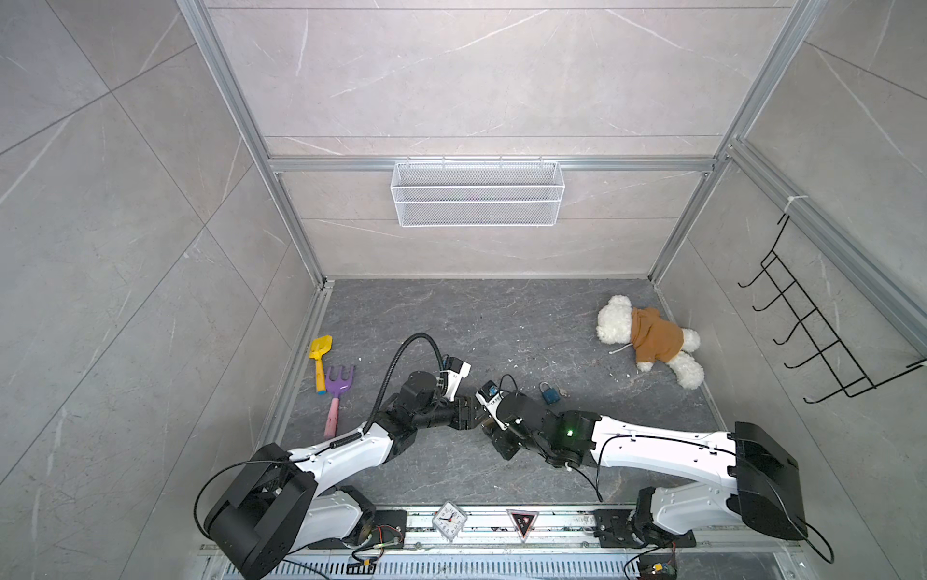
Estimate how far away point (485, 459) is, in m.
0.846
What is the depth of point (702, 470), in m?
0.450
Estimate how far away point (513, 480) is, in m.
0.820
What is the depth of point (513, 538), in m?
0.743
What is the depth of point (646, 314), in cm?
101.2
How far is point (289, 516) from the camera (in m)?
0.416
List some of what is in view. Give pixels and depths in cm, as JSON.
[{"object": "blue padlock", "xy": [551, 396], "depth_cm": 94.5}, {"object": "white teddy bear brown hoodie", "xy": [653, 338], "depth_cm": 97.8}, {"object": "white wire mesh basket", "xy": [536, 202], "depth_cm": 101.3}, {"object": "yellow toy shovel", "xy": [321, 346], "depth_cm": 103.3}, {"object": "red triangle warning sign", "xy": [523, 520], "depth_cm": 75.3}, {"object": "small white clock", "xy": [450, 520], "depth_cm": 74.8}]
